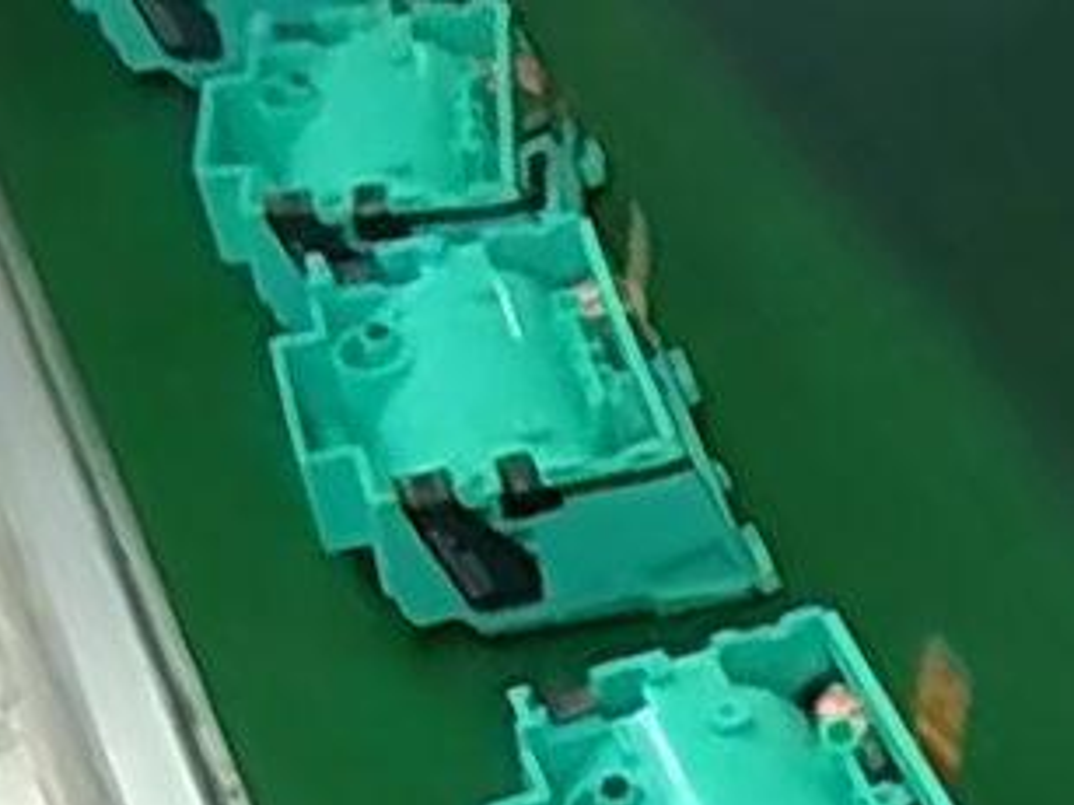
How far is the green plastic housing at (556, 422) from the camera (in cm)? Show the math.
Opposite edges: (301, 479), (697, 400)
Physical span ~ 7.6 cm
Span in pixels = sqrt((697 - 301)**2 + (479 - 400)**2) = 404 px
Focal length ~ 2510 px
Distance from the camera = focal length * physical span / span in pixels = 2510 * 7.6 / 404 = 47.2 cm
